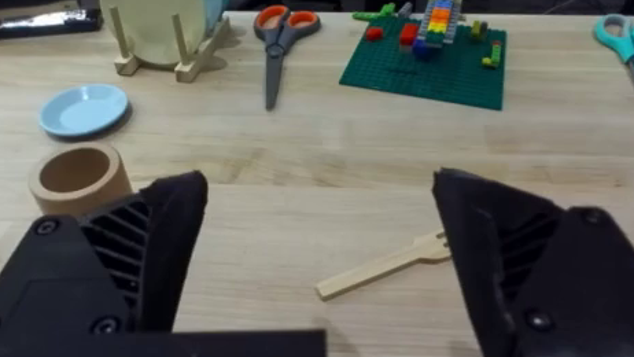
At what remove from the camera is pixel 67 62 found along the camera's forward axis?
549mm

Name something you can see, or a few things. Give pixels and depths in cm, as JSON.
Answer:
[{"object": "fork", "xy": [387, 267], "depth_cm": 34.2}]

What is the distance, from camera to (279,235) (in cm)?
36.9

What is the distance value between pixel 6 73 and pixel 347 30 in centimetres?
38.1

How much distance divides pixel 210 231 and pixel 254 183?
57mm

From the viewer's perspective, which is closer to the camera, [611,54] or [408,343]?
[408,343]

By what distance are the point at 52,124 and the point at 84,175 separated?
0.12 metres

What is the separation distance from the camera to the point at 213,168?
421 mm

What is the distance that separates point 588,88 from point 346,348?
36.6 centimetres

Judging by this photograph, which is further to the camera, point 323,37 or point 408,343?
point 323,37

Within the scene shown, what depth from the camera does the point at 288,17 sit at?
591 millimetres

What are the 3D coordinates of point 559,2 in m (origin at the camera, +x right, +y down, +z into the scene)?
(1.160, -0.846, 2.352)

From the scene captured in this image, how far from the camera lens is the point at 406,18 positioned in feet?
1.94

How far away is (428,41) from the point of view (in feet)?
1.50

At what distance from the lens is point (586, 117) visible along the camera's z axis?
460mm

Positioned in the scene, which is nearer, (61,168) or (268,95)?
(61,168)

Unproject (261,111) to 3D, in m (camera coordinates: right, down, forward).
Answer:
(-0.053, -0.064, 0.477)

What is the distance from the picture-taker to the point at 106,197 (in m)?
0.33
